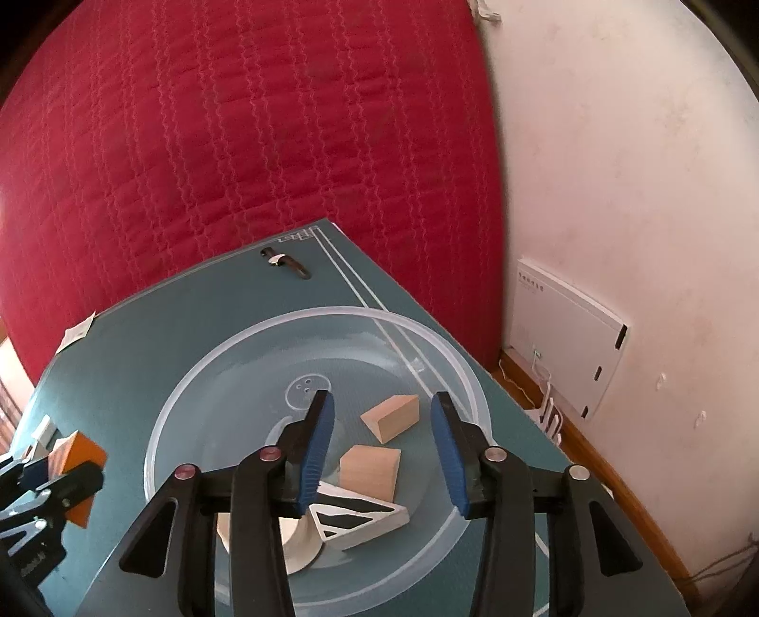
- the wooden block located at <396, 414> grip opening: 23 mm.
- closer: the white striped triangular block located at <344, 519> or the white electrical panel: The white striped triangular block.
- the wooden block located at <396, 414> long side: 35 mm.
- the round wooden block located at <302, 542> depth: 111 mm.
